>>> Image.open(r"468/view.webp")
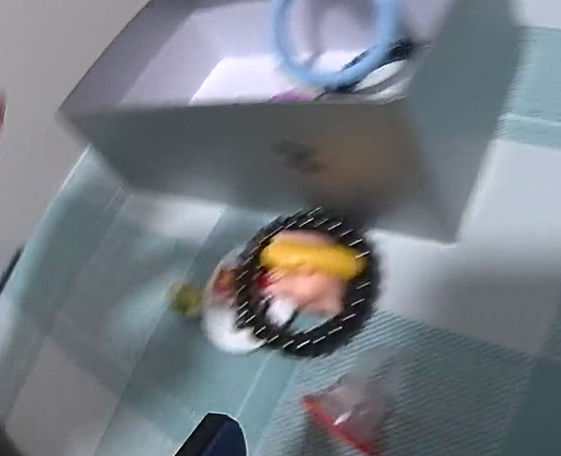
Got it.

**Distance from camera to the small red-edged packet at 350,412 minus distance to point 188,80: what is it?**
-14.0 cm.

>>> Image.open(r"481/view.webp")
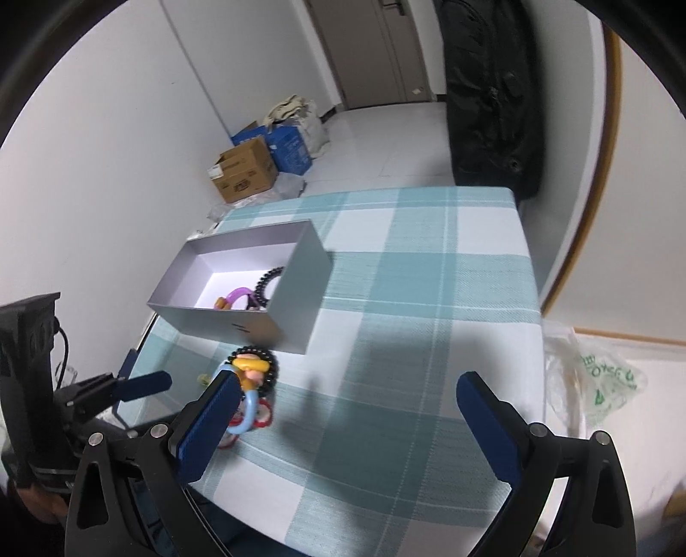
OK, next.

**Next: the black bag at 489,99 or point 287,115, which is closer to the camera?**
The black bag at 489,99.

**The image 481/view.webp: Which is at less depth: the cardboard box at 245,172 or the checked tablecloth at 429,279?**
The checked tablecloth.

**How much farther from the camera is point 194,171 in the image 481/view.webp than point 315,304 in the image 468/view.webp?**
82.5 cm.

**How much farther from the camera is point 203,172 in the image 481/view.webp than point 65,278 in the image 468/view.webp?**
76.9 cm.

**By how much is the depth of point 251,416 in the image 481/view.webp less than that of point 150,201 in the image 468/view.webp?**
9.5 cm.

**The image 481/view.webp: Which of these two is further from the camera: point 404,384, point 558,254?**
Point 558,254.

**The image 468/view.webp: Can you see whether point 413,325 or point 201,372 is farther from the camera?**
Point 201,372.

